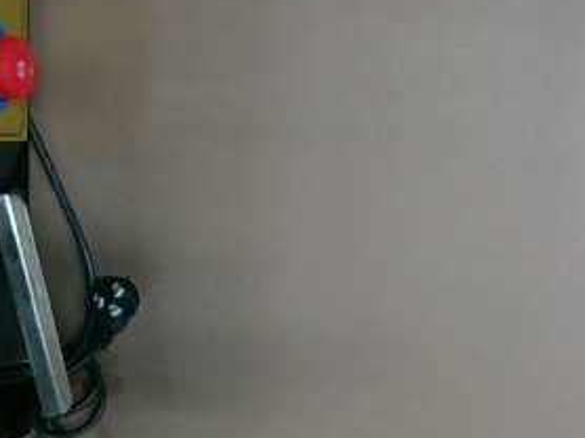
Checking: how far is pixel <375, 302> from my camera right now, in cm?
Around 60.6 cm

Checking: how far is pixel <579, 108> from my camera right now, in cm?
Around 56.2 cm

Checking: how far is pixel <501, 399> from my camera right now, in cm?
Around 59.4 cm

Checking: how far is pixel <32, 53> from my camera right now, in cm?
Around 61.7 cm

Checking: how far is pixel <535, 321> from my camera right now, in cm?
Around 58.3 cm

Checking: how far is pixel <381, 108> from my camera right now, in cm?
Around 59.0 cm

